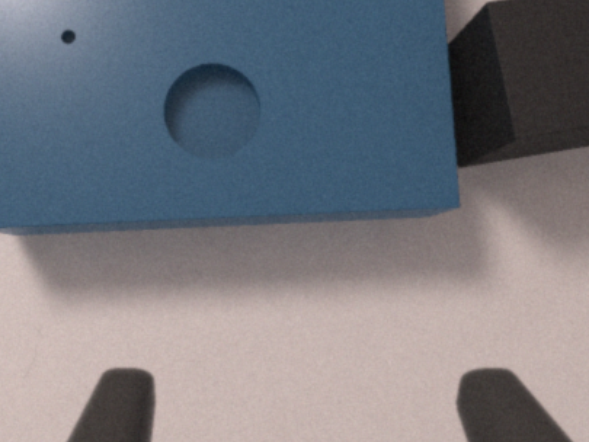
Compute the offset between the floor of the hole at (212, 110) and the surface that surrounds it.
about 0.9 cm
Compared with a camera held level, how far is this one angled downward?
about 84 deg
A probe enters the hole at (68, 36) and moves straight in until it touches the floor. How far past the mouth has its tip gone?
about 0.5 cm
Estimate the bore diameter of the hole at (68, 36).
about 0.5 cm
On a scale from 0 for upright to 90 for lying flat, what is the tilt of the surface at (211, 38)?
about 90 deg
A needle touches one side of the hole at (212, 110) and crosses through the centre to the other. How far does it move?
about 3.5 cm
